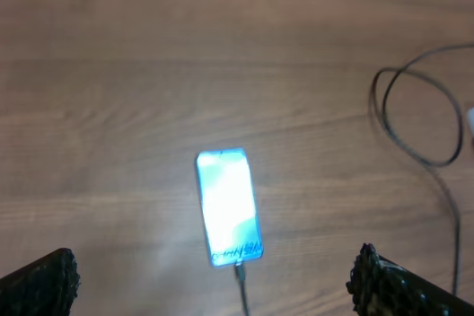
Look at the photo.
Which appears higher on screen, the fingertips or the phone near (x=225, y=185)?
the phone near (x=225, y=185)
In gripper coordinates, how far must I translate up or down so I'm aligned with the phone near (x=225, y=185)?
14.3 centimetres down
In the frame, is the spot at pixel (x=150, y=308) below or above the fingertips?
below
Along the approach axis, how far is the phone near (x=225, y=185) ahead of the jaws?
~29.2 centimetres
